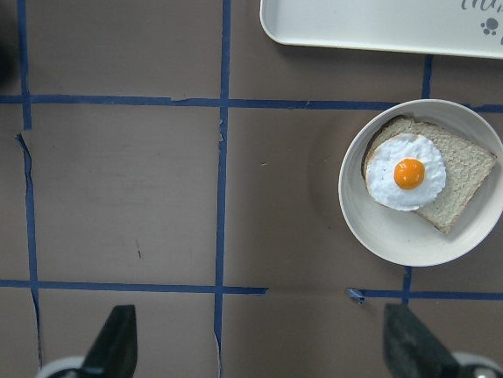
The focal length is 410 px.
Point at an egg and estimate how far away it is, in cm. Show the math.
Position in the image: (407, 172)
Edges: (368, 191), (441, 154)
Size in the image = sqrt((441 - 368)^2 + (191 - 154)^2) = 82 px
True size: about 9.3 cm
Depth = focal length * true size / size in the image = 410 * 9.3 / 82 = 46.5 cm
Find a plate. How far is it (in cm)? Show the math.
Position in the image: (400, 237)
Edges: (420, 100), (420, 266)
Size in the image = 266 - 100 = 166 px
True size: about 19.9 cm
Depth = focal length * true size / size in the image = 410 * 19.9 / 166 = 49.2 cm
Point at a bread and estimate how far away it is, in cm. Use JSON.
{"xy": [469, 162], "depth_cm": 47.5}
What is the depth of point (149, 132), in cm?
49.7
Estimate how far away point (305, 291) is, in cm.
52.4
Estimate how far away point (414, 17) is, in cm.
47.2
